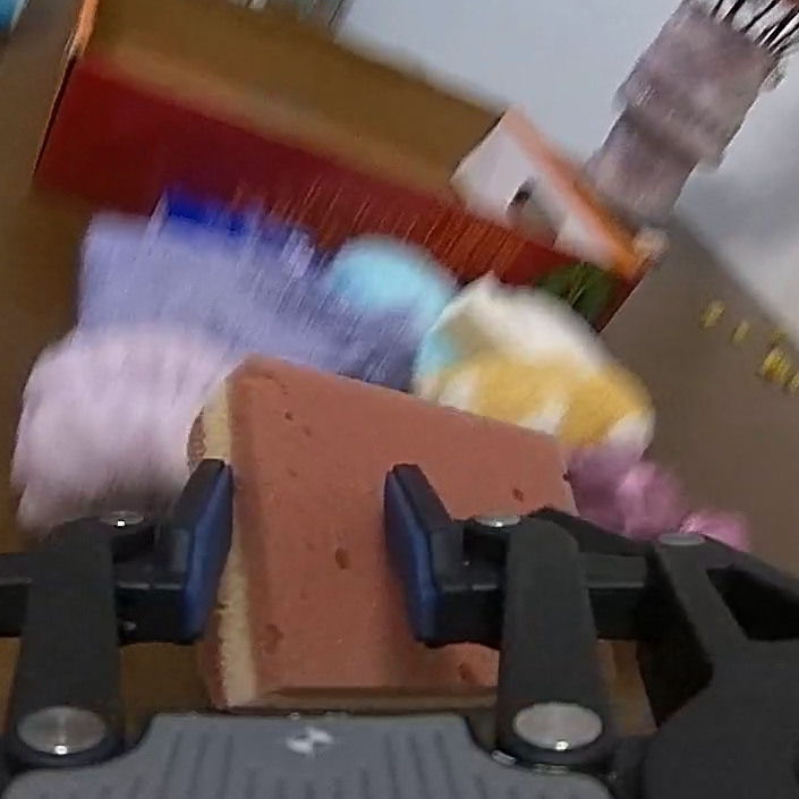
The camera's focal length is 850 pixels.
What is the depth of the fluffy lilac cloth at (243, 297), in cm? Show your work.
True span ~ 12.4 cm
Endpoints: (81, 267), (409, 328)
Apparent span = sqrt((409 - 81)**2 + (328 - 267)**2) = 334 px
Depth = focal length * true span / apparent span = 850 * 12.4 / 334 = 31.6 cm
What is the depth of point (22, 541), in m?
0.220
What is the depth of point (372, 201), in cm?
39.6
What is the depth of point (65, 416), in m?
0.216
